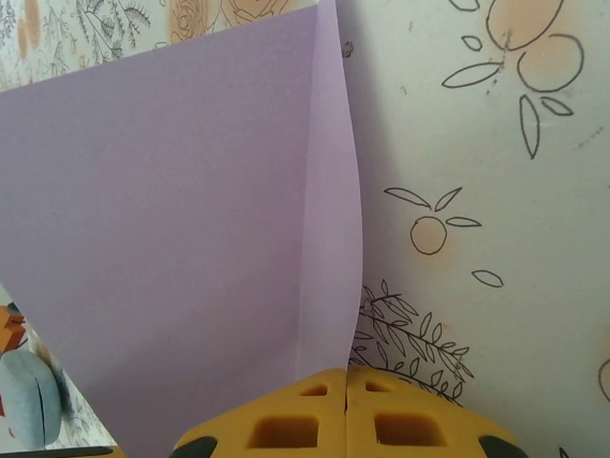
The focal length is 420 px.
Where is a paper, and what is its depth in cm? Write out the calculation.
Pixel: (161, 231)
Edge pixels: (22, 308), (358, 201)
Apparent size = √((358 - 22)² + (308 - 201)²) = 353 px
Physical size ≈ 7.3 cm
Distance from the camera = focal length · physical size / apparent size = 420 · 7.3 / 353 = 8.7 cm
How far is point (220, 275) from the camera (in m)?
0.10
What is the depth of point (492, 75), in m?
0.07
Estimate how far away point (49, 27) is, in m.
0.26
